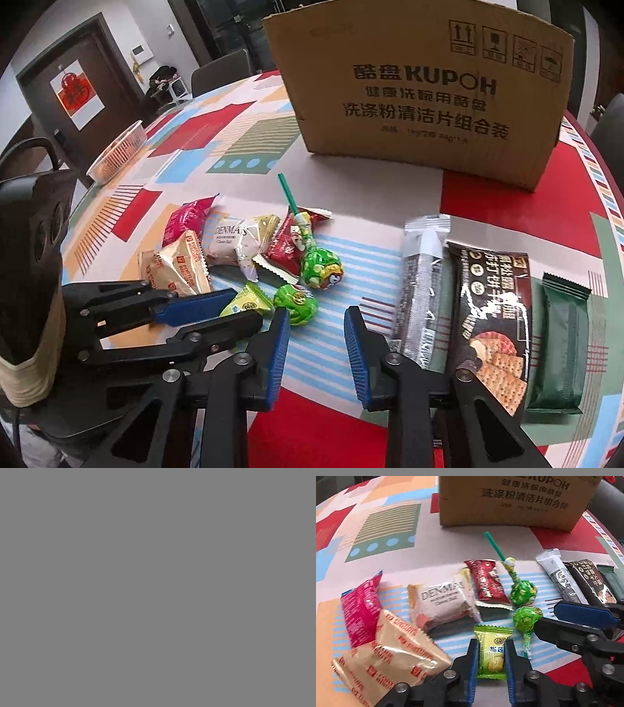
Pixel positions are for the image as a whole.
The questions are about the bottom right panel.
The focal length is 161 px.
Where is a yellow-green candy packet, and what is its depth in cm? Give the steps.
Location: (493, 651)
Edge pixels: (491, 679), (493, 625)
Size in the image = √((493 - 491)² + (679 - 625)²) = 54 px
Actual size ≈ 4.2 cm
Distance from the camera = focal length · actual size / size in the image = 161 · 4.2 / 54 = 12.5 cm
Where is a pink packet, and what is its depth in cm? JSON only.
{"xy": [362, 606], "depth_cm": 9.7}
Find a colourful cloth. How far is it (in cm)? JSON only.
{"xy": [388, 535], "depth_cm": 17.6}
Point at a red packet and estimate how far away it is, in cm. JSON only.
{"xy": [486, 582], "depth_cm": 13.9}
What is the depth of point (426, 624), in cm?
11.4
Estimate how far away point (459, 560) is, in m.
0.171
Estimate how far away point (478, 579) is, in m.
0.142
